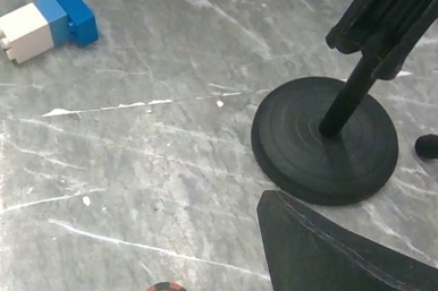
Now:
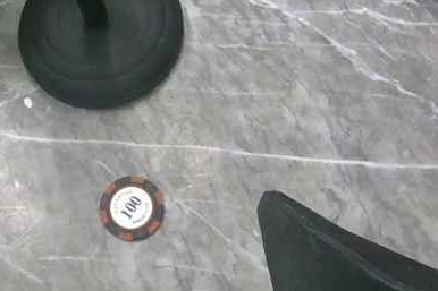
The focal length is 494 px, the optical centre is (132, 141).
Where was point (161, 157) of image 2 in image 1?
[198, 270]
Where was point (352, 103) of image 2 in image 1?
hidden
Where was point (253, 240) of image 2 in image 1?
out of view
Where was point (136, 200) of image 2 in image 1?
out of view
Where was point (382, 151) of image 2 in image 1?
out of view
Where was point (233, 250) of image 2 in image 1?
out of view
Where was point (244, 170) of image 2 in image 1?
out of view
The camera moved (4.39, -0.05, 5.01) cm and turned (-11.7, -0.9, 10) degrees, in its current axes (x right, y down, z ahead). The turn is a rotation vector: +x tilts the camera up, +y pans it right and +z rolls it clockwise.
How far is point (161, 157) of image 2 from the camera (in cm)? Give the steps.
Match in image 1: (198, 270)
Lens distortion: small
With the camera's turn undone = (198, 270) rotated by (11.7, 0.9, -10) degrees = (216, 153)
Shift in x = 216 - 161 = 55 px
Pixels from centre = 216 - 132 = 84 px
Depth = (focal length * move right - pixels from centre * move ahead) / shift = (494 * 4.39 - 84 * 5.01) / 55 = (2168.66 - 420.84) / 55 = 1747.82 / 55 = 31.8 cm
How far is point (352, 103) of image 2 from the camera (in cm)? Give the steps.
Match in image 1: hidden, so can't triangulate
Depth ≈ 31.2 cm
